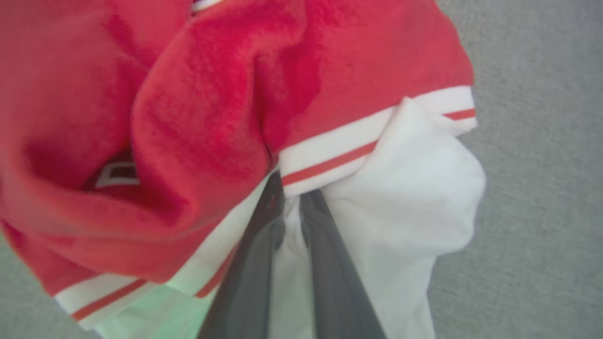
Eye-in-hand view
the spot at pixel (x=479, y=71) depth value (centimetres) = 10.7
measured depth of the spot at pixel (x=523, y=112) (centimetres) = 10.5
straight-line distance the spot at pixel (x=537, y=279) to the spot at pixel (x=523, y=112) (centimetres) = 7.9
depth of the spot at pixel (x=500, y=62) (centimetres) = 10.7
